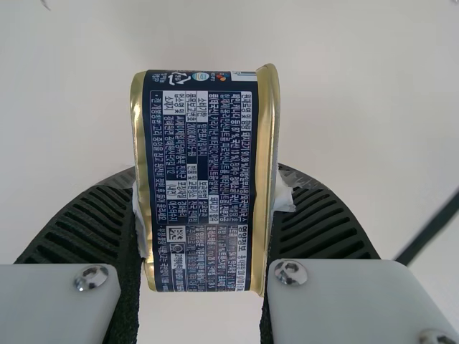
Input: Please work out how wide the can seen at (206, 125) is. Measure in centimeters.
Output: 4.4 cm
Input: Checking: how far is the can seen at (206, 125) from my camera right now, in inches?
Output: 3.4 in
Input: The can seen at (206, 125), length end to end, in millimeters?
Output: 77 mm
